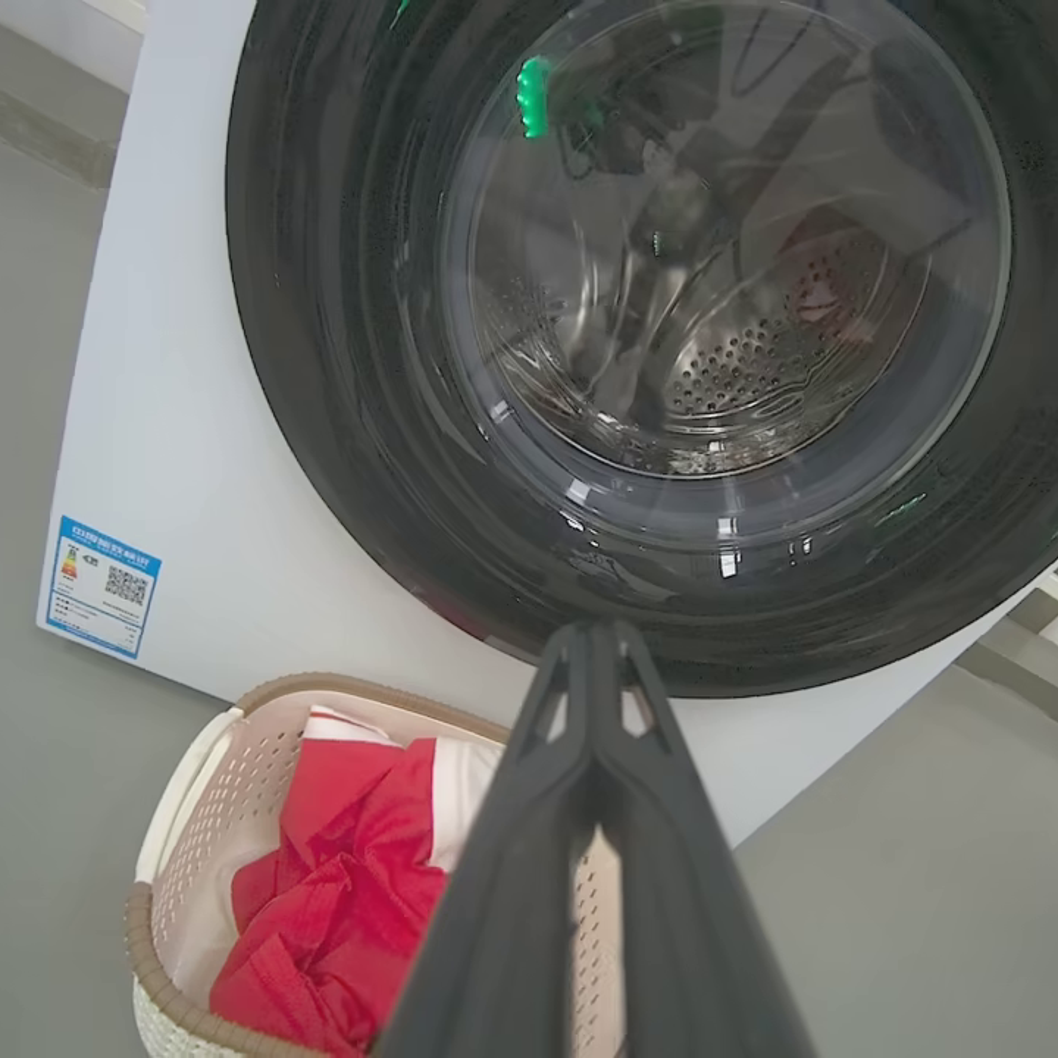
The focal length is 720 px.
Looking at the picture, would you say the washing machine at [691, 318] is left or right of the basket at [221, 805]?
a: right
b: left
Answer: a
Check this for me: is the blue label sticker wider than 14 centimeters?
a: No
b: Yes
Answer: a
In this photo, which way must the blue label sticker travel vertically to reach the basket at [221, 805]: up or down?
a: down
b: up
Answer: a
In the wrist camera image, does the washing machine at [691, 318] need to be moved right or left to be at the blue label sticker?
a: right
b: left
Answer: b
To get to the blue label sticker, does the washing machine at [691, 318] need to travel up or down in the frame?
a: down
b: up
Answer: a
